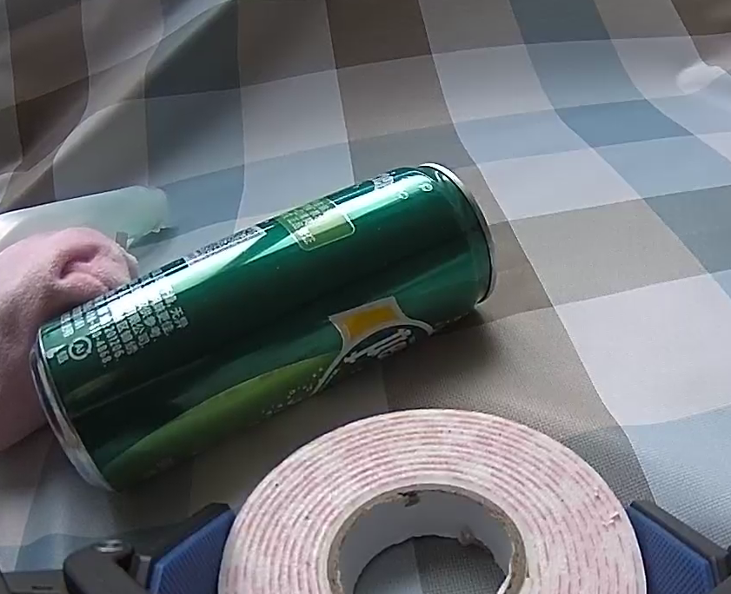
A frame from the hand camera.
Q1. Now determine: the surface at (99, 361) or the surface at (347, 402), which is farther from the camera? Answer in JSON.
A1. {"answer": "surface at (347, 402)"}

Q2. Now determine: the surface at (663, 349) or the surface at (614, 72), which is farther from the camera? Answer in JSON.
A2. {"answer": "surface at (614, 72)"}

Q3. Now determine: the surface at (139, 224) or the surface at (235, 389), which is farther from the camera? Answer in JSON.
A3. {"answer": "surface at (139, 224)"}

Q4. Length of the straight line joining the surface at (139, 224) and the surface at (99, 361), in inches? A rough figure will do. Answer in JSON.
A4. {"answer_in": 7}

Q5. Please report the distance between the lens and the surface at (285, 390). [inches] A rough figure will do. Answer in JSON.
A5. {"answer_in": 7}

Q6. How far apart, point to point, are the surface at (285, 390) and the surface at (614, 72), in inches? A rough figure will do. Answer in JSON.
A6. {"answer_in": 13}

